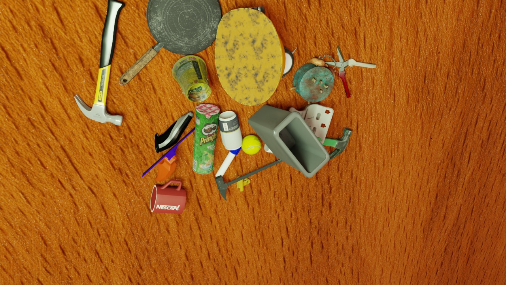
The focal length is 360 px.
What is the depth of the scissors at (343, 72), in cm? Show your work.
Edges: (376, 64), (346, 97)
Real size parallel to the image plane ≈ 14.7 cm
Size in pixels = √((376 − 346)² + (97 − 64)²) = 45 px
Distance = focal length × real size ÷ size in pixels = 360 × 14.7 ÷ 45 = 117.6 cm
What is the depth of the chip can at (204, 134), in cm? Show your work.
Edges: (207, 103), (204, 174)
Real size parallel to the image plane ≈ 22.2 cm
Size in pixels = √((207 − 204)² + (174 − 103)²) = 71 px
Distance = focal length × real size ÷ size in pixels = 360 × 22.2 ÷ 71 = 112.6 cm
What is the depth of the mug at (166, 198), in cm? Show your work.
Edges: (150, 196), (186, 196)
Real size parallel to the image plane ≈ 11.7 cm
Size in pixels = 186 − 150 = 36 px
Distance = focal length × real size ÷ size in pixels = 360 × 11.7 ÷ 36 = 117.0 cm
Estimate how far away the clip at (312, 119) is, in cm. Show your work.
Edges: (290, 107), (324, 142)
Real size parallel to the image plane ≈ 16.3 cm
Size in pixels = √((324 − 290)² + (142 − 107)²) = 49 px
Distance = focal length × real size ÷ size in pixels = 360 × 16.3 ÷ 49 = 119.8 cm
